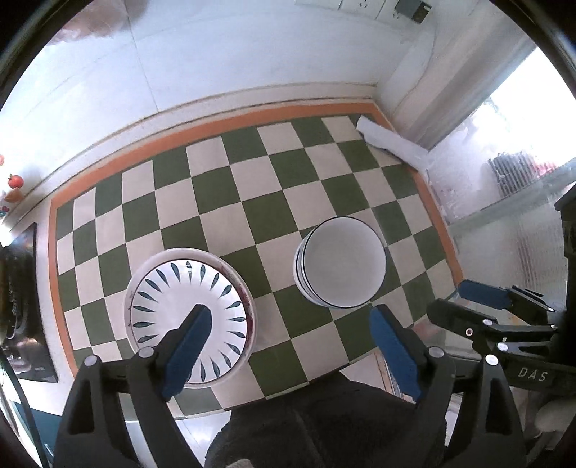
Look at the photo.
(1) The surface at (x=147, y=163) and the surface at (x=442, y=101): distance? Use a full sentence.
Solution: The estimated distance from the surface at (x=442, y=101) to the surface at (x=147, y=163) is 0.679 metres.
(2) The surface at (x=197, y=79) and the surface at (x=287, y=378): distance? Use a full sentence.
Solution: The estimated distance from the surface at (x=287, y=378) to the surface at (x=197, y=79) is 0.562 metres.
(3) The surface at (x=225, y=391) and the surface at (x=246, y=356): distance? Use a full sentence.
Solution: The estimated distance from the surface at (x=246, y=356) to the surface at (x=225, y=391) is 0.098 metres.
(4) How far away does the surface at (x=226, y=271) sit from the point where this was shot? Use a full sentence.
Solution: The distance between the lens and the surface at (x=226, y=271) is 0.291 metres.
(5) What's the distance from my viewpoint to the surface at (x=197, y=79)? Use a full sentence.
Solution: The depth of the surface at (x=197, y=79) is 0.309 metres.
